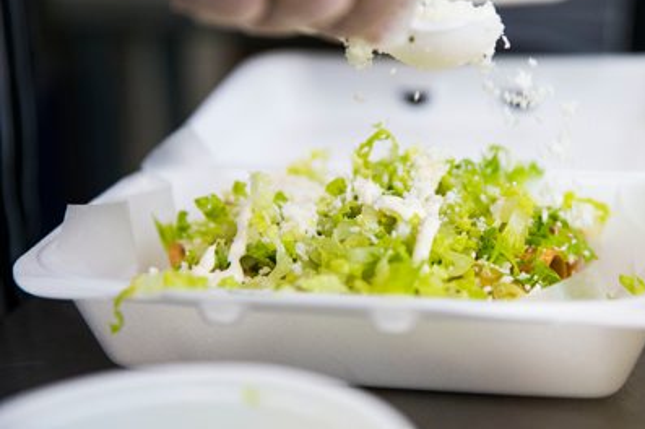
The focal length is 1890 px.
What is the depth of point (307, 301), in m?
0.51
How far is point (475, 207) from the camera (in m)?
0.60
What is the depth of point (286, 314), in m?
0.53
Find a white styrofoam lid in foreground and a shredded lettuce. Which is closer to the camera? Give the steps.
White styrofoam lid in foreground: pixel (457, 111), depth ≈ 82.6 cm
Shredded lettuce: pixel (380, 228), depth ≈ 57.0 cm
Comparison: 57.0 < 82.6
Closer to the camera: shredded lettuce
